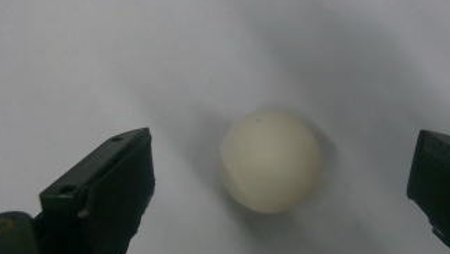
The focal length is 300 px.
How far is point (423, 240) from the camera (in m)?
0.138
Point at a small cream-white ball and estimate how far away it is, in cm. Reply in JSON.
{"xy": [270, 161], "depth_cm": 10.5}
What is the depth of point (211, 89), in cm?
14.3
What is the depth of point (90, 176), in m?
0.064
